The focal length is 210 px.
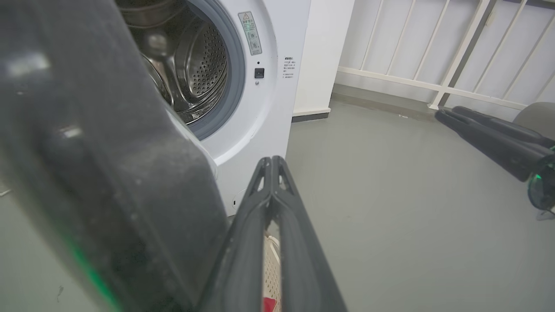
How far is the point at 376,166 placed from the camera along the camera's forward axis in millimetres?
1052

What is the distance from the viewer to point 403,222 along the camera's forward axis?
2.558ft

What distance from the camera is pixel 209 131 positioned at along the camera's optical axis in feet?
1.676

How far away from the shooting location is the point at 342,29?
1.151 metres

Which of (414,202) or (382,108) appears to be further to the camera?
(382,108)

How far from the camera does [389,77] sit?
1.713 m

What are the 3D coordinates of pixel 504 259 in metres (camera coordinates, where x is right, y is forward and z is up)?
(0.772, 0.671, -0.374)

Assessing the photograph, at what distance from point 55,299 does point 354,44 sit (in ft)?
6.838

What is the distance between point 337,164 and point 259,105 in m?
0.640

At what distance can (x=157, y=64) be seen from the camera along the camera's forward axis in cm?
71.3

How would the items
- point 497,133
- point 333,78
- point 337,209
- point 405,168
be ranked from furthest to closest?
point 333,78
point 405,168
point 337,209
point 497,133

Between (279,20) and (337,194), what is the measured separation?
2.214ft

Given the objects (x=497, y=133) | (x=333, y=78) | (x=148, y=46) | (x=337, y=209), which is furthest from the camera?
(x=333, y=78)

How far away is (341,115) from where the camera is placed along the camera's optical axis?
152.2 cm

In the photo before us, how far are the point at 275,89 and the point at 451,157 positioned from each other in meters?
1.231

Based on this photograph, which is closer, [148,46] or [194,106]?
[148,46]

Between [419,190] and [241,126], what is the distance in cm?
86.3

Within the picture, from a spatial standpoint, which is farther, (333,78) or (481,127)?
(333,78)

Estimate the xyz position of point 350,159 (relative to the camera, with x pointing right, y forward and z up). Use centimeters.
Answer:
(37.4, 108.2, -5.4)

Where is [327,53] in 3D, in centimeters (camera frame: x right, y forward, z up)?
(28.8, 119.5, 53.8)

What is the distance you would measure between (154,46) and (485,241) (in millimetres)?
1331

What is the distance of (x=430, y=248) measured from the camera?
69.3 centimetres

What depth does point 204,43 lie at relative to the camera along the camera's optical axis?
75.2 cm
